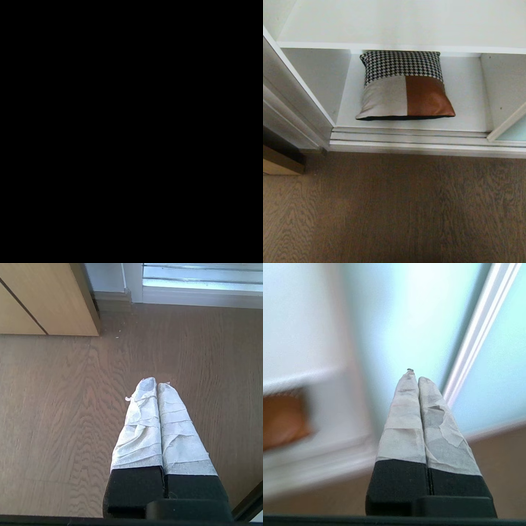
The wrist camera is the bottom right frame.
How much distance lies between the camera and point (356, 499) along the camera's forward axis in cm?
86.9

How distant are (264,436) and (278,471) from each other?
16.1 cm

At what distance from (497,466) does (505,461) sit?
0.038 m

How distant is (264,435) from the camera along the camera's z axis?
774 millimetres

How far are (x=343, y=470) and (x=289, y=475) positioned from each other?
0.193 metres

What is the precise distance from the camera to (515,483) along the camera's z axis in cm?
90.6

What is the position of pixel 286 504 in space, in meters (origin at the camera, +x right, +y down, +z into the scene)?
(-0.398, 0.405, 0.860)

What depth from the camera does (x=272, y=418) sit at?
0.785 metres

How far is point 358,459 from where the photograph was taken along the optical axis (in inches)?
34.38

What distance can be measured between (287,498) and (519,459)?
91.2cm

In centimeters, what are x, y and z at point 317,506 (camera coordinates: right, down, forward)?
(-28.4, 40.9, 85.7)

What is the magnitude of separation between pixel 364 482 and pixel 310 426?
11.67 inches

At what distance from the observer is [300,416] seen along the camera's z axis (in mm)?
800

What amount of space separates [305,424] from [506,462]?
0.788m

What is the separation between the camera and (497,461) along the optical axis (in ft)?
3.092

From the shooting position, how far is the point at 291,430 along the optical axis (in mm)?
788

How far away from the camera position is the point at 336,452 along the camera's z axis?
88.5 cm

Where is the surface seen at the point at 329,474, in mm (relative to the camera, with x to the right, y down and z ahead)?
(-237, 288, 845)
